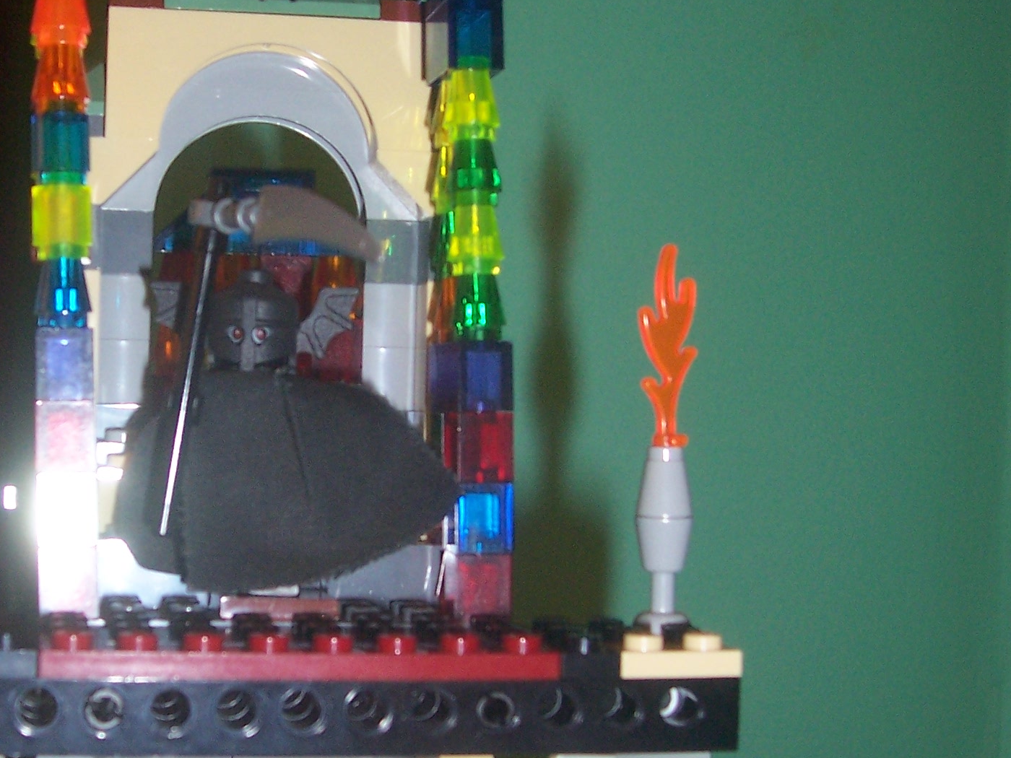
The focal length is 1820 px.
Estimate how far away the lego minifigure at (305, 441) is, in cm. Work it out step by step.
Edges: (216, 292), (435, 524)
Actual size ≈ 4.3 cm
Size in the image = √((435 − 216)² + (524 − 292)²) = 319 px
Depth = focal length × actual size ÷ size in the image = 1820 × 4.3 ÷ 319 = 24.5 cm
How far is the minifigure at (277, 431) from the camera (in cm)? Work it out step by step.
Edges: (213, 295), (434, 525)
Actual size ≈ 4.3 cm
Size in the image = √((434 − 213)² + (525 − 295)²) = 319 px
Depth = focal length × actual size ÷ size in the image = 1820 × 4.3 ÷ 319 = 24.5 cm
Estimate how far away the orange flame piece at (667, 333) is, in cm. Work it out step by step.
Edges: (667, 244), (671, 447)
Actual size ≈ 2.8 cm
Size in the image = √((671 − 667)² + (447 − 244)²) = 203 px
Depth = focal length × actual size ÷ size in the image = 1820 × 2.8 ÷ 203 = 25.1 cm
